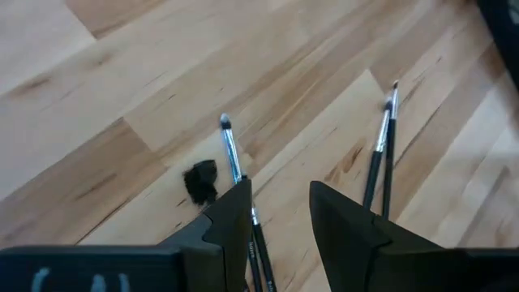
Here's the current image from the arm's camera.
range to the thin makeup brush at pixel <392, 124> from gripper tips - 18.9 cm
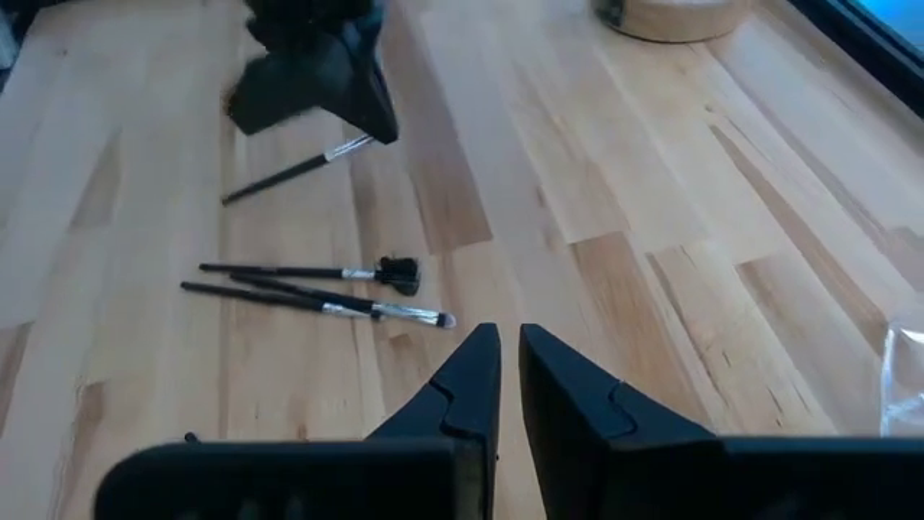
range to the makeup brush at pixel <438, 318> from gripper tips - 17.8 cm
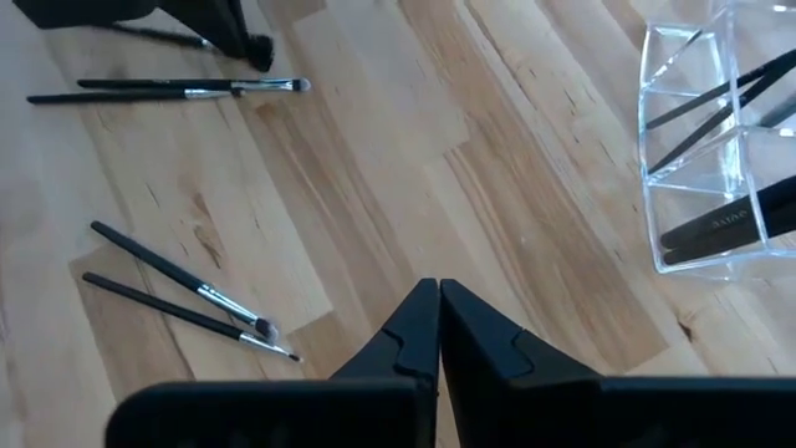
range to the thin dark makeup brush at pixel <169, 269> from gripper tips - 20.2 cm
